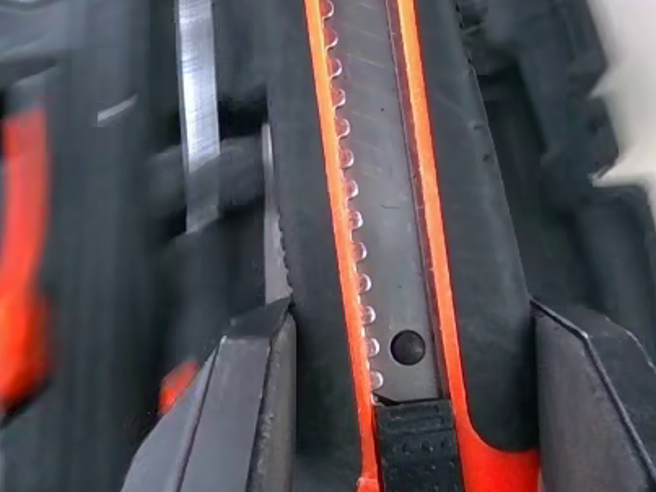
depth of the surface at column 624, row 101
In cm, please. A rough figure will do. 21
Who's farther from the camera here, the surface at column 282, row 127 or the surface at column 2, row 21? surface at column 2, row 21
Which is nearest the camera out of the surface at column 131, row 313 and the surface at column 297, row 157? surface at column 297, row 157
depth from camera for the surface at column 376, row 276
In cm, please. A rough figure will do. 10
